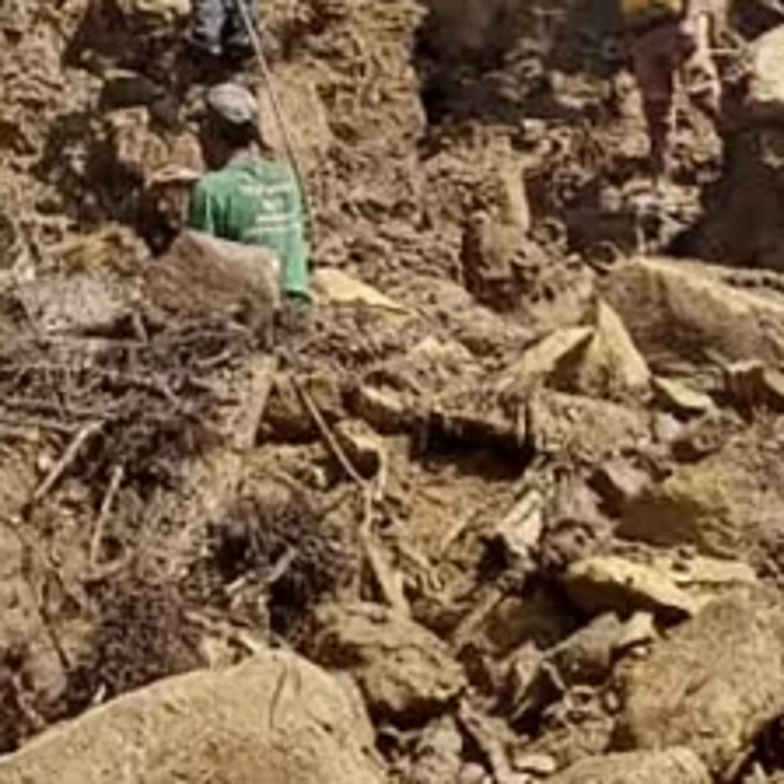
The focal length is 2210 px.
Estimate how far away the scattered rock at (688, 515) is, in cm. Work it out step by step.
Edges: (617, 518), (743, 518)
Physical span ~ 23.1 cm
Span in pixels = 743 - 617 = 126 px
Distance = focal length * physical span / span in pixels = 2210 * 23.1 / 126 = 405.2 cm
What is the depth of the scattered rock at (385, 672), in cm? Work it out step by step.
Edges: (331, 603), (442, 714)
Physical span ~ 26.5 cm
Span in pixels = sqrt((442 - 331)**2 + (714 - 603)**2) = 157 px
Distance = focal length * physical span / span in pixels = 2210 * 26.5 / 157 = 373.0 cm
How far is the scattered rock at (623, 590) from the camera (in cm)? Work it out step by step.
Edges: (561, 583), (701, 596)
Physical span ~ 24.1 cm
Span in pixels = sqrt((701 - 561)**2 + (596 - 583)**2) = 141 px
Distance = focal length * physical span / span in pixels = 2210 * 24.1 / 141 = 377.7 cm
